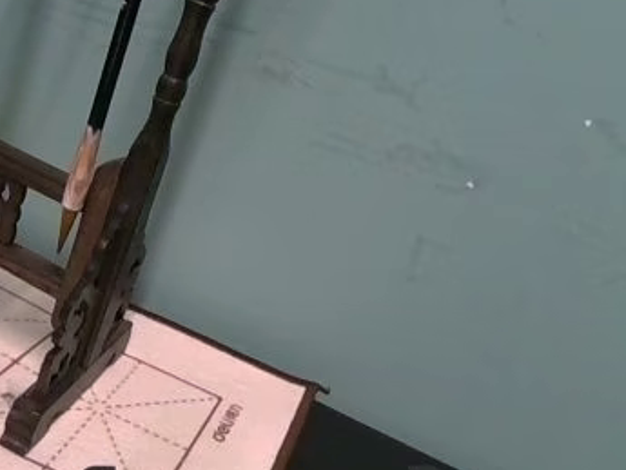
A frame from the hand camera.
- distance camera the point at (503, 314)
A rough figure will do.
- 0.40 m
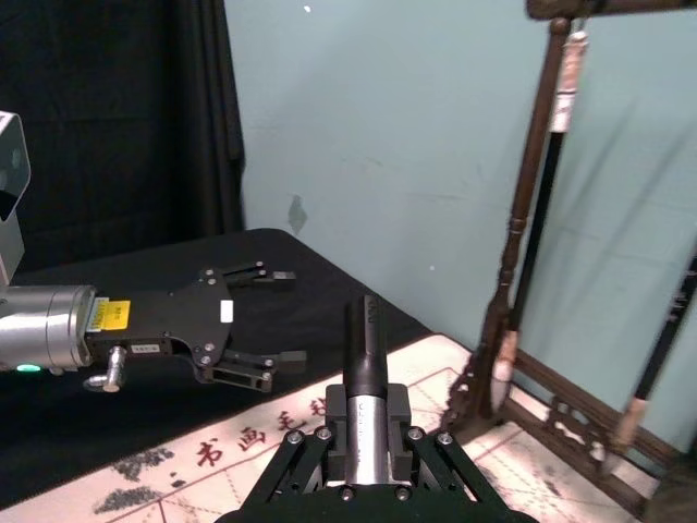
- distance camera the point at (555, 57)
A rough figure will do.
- 0.23 m
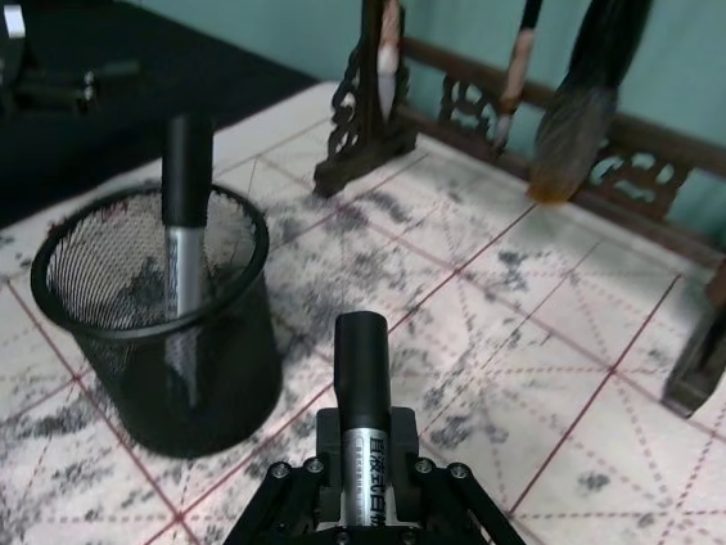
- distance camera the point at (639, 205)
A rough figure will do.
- 0.26 m
